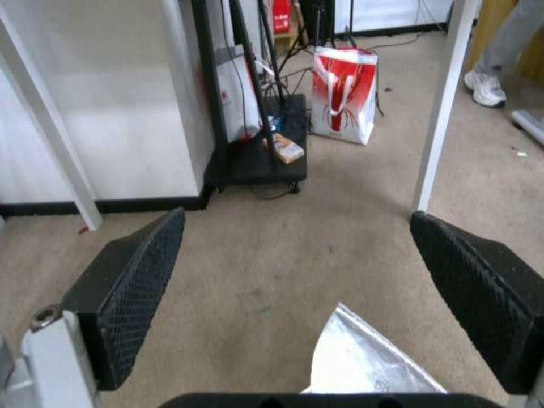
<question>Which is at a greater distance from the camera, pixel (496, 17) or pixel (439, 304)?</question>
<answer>Pixel (496, 17) is further away.</answer>
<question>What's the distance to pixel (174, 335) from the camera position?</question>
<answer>I'd say 0.740 metres.</answer>
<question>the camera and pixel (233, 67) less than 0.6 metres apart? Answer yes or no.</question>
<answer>No.</answer>
